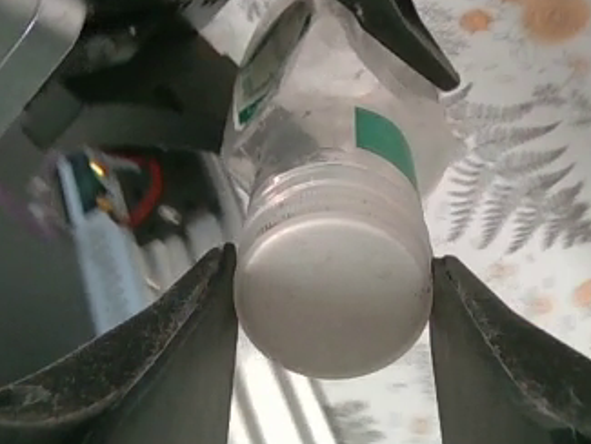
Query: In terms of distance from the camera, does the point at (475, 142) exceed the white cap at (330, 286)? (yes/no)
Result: yes
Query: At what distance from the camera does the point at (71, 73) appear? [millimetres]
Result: 197 mm
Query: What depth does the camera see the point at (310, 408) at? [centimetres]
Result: 43.8 cm
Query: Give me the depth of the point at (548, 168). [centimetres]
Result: 42.8 cm
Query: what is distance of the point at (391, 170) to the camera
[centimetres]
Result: 15.6 cm
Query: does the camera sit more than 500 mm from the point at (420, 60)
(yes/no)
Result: no
